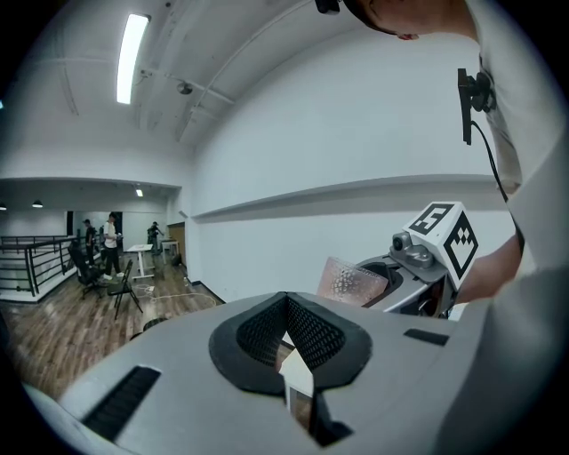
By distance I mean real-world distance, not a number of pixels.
The segment joining the spot at (x=265, y=284) and the spot at (x=244, y=255) has a length of 0.44 m.
Measured from the camera, the spot at (x=283, y=262) is 1.15 m away.
Between the spot at (x=244, y=255) and the spot at (x=260, y=180), the more distant from the lens is the spot at (x=244, y=255).
The distance between the lens and the spot at (x=219, y=130) is 1.74 m.
The camera's distance to the spot at (x=172, y=168) comes out to 2.22 m.
